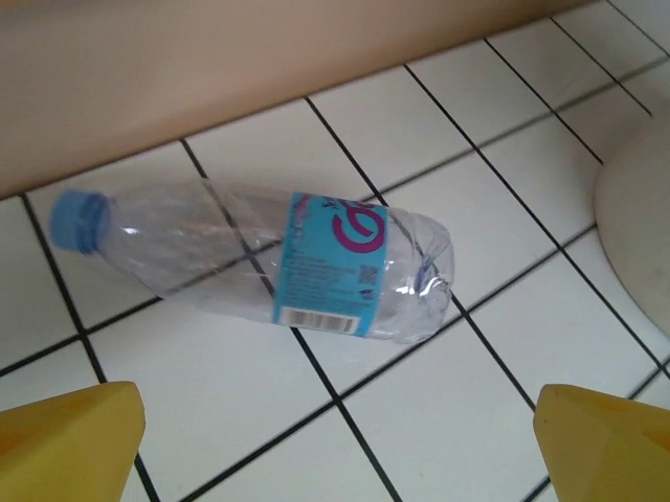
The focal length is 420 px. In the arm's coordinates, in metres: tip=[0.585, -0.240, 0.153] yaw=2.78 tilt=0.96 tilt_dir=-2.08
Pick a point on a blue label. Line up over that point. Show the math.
Blue label: pixel (331, 274)
Going straight down, the gripper lands at: (285, 442)
Error right in the image ≈ 0.012 m
Error up in the image ≈ 0.067 m
Image right, in the arm's axes = (cos(yaw), sin(yaw)) = (cos(2.78), sin(2.78)) = (-0.935, 0.354)
Image up, in the arm's axes = (-sin(yaw), cos(yaw)) = (-0.354, -0.935)
Move = error right · image right + error up · image up = 0.012 · (-0.935, 0.354) + 0.067 · (-0.354, -0.935) = (-0.035, -0.058) m
Goal = tip + move = (0.585, -0.240) + (-0.035, -0.058) = (0.550, -0.298) m
Length of the move = √((-0.035)² + (-0.058)²) = 0.068 m
Lined up before moving (within 0.02 m)? 0.068 ≥ 0.02, so no
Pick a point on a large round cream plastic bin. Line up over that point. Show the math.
Large round cream plastic bin: pixel (633, 182)
Going straight down, the gripper lands at: (285, 442)
Error right in the image ≈ 0.229 m
Error up in the image ≈ 0.163 m
Image right, in the arm's axes = (cos(yaw), sin(yaw)) = (cos(2.78), sin(2.78)) = (-0.935, 0.354)
Image up, in the arm's axes = (-sin(yaw), cos(yaw)) = (-0.354, -0.935)
Move = error right · image right + error up · image up = 0.229 · (-0.935, 0.354) + 0.163 · (-0.354, -0.935) = (-0.272, -0.071) m
Goal = tip + move = (0.585, -0.240) + (-0.272, -0.071) = (0.313, -0.311) m
Length of the move = √((-0.272)² + (-0.071)²) = 0.281 m
Lined up before moving (within 0.02 m)? 0.281 ≥ 0.02, so no
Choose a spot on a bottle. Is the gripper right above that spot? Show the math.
Bottle: pixel (298, 250)
Going straight down, the gripper lands at: (285, 442)
Error right in the image ≈ -0.003 m
Error up in the image ≈ 0.077 m
Image right, in the arm's axes = (cos(yaw), sin(yaw)) = (cos(2.78), sin(2.78)) = (-0.935, 0.354)
Image up, in the arm's axes = (-sin(yaw), cos(yaw)) = (-0.354, -0.935)
Move = error right · image right + error up · image up = -0.003 · (-0.935, 0.354) + 0.077 · (-0.354, -0.935) = (-0.024, -0.073) m
Goal = tip + move = (0.585, -0.240) + (-0.024, -0.073) = (0.561, -0.313) m
Length of the move = √((-0.024)² + (-0.073)²) = 0.077 m
Lined up (within 0.02 m)? 0.077 ≥ 0.02, so no
